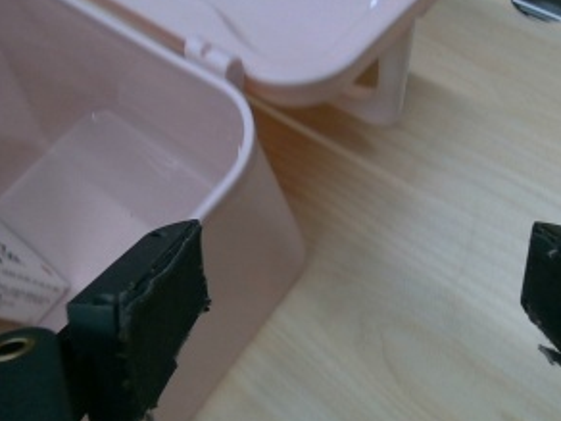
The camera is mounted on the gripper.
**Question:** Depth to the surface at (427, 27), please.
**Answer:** 0.288 meters.

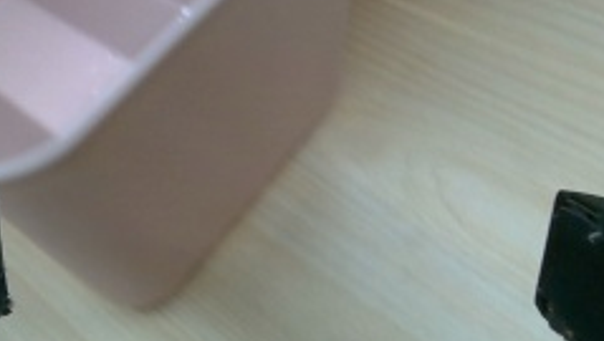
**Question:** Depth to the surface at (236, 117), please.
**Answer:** 0.175 meters.

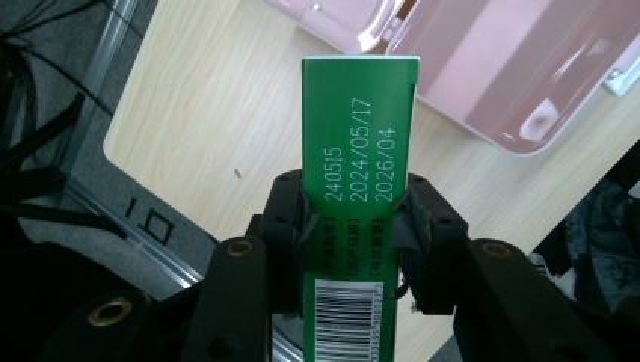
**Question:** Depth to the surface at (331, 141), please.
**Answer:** 0.090 meters.

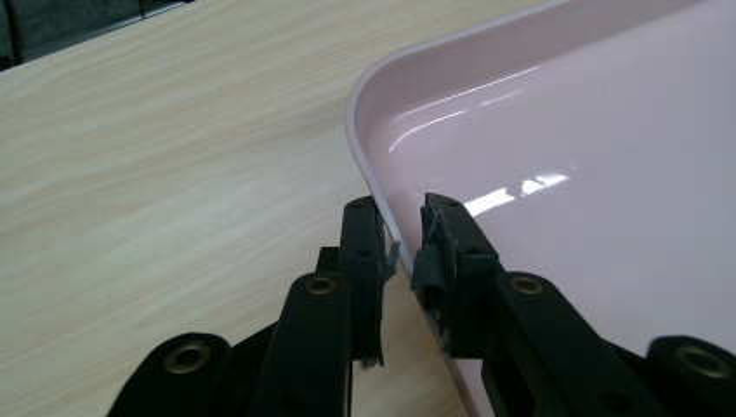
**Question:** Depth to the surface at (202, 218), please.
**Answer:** 0.207 meters.

